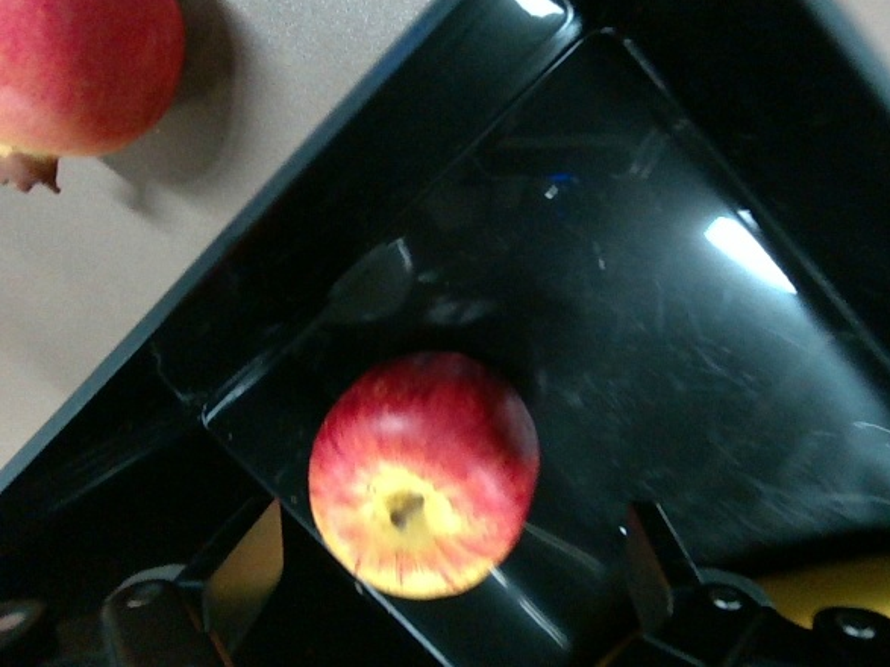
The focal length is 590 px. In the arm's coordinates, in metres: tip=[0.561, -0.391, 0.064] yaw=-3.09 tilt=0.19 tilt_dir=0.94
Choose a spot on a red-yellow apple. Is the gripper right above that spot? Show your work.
Red-yellow apple: at (423, 473)
Going straight down, the gripper lands at: (453, 531)
Error right in the picture ≈ -0.007 m
Error up in the picture ≈ 0.018 m
Picture right, in the arm's axes = (cos(yaw), sin(yaw)) = (cos(-3.09), sin(-3.09)) = (-0.999, -0.052)
Picture up, in the arm's axes = (-sin(yaw), cos(yaw)) = (0.052, -0.999)
Move = error right · picture right + error up · picture up = -0.007 · (-0.999, -0.052) + 0.018 · (0.052, -0.999) = (0.008, -0.018) m
New position = tip + move = (0.561, -0.391) + (0.008, -0.018) = (0.569, -0.409) m
Distance to move = √(0.008² + (-0.018)²) = 0.01970 m
Lined up (within 0.02 m)? 0.01970 < 0.02, so yes
